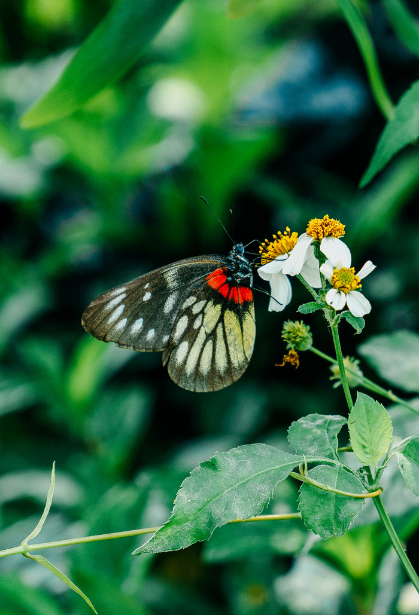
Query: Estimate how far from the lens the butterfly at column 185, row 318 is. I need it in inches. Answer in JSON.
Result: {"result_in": 7.6}
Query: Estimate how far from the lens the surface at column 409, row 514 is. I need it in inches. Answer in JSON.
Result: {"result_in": 6.9}
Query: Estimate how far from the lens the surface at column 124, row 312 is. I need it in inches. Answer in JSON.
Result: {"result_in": 7.2}
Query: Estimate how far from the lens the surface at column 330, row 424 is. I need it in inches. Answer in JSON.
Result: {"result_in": 5.1}
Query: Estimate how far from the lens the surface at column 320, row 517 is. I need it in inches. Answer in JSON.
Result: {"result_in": 4.8}
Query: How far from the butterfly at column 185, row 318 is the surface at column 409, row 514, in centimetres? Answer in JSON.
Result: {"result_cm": 8.0}
